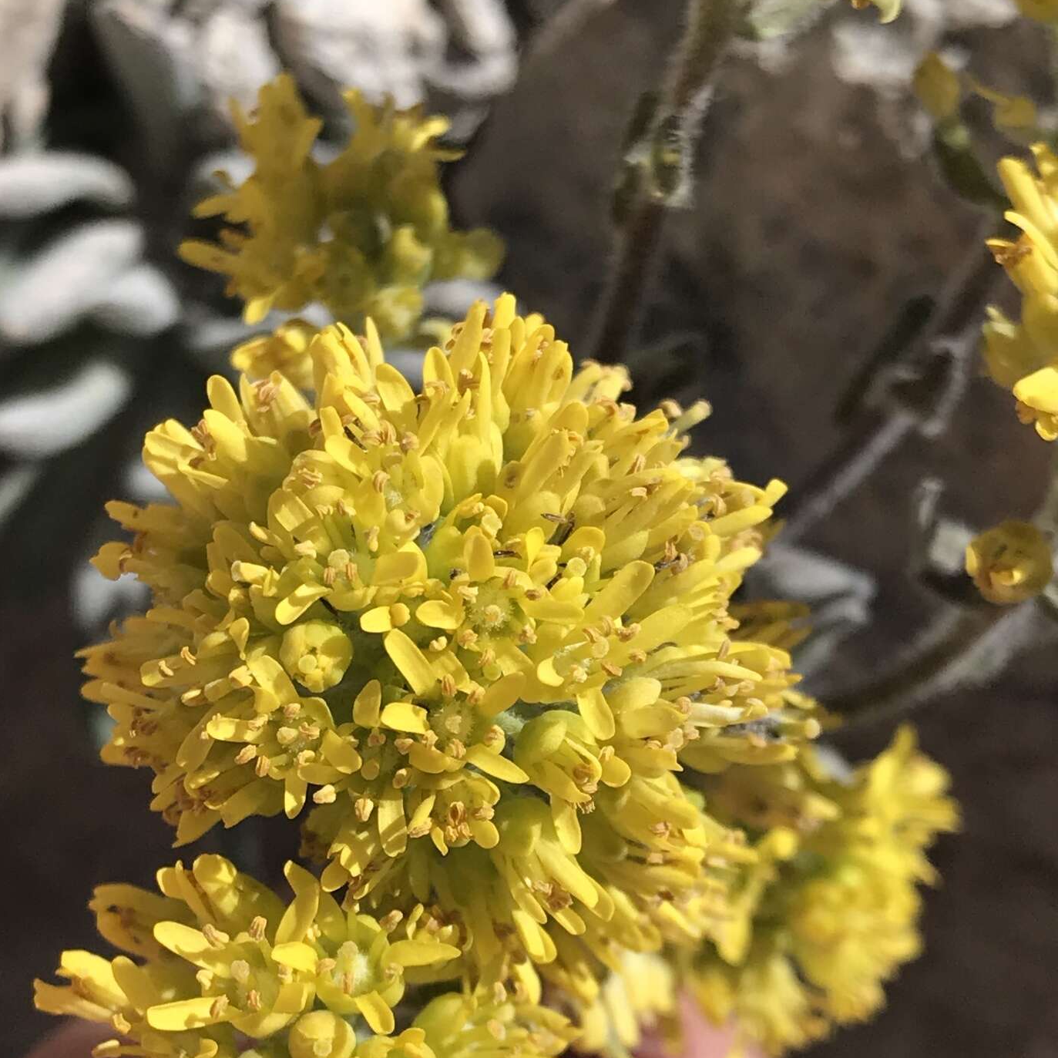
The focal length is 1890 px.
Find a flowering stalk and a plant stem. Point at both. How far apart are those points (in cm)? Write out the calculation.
Flowering stalk: at (901, 398), depth ≈ 13.2 cm
Plant stem: at (664, 163), depth ≈ 11.8 cm
Gap across the image ≈ 2.2 cm
Depth gap = 13.2 − 11.8 = 1.4 cm
Distance = √(gap across the image² + depth gap²) = √(2.2² + 1.4²) = 2.6 cm
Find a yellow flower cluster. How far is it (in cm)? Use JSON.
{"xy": [452, 639], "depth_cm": 10.4}
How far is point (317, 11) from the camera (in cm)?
16.8
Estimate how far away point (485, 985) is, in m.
0.11
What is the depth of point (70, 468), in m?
0.17
